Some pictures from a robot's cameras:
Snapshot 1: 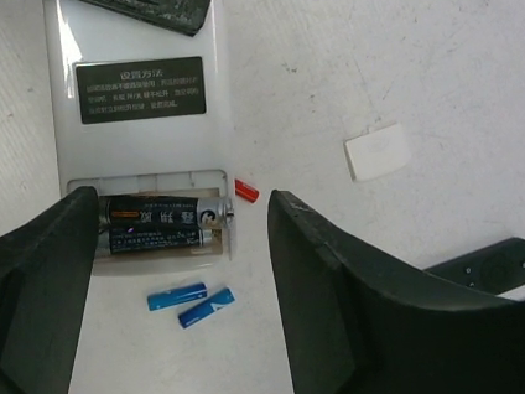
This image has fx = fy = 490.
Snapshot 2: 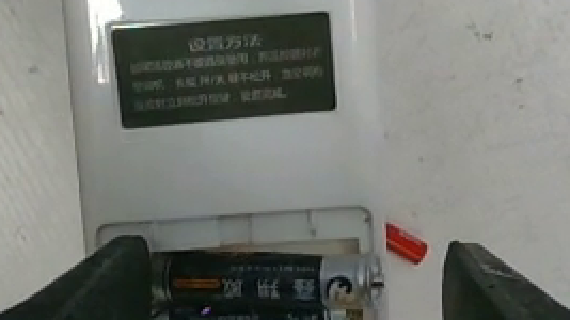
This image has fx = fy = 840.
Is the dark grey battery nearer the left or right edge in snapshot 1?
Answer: left
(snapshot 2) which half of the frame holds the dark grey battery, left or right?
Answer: left
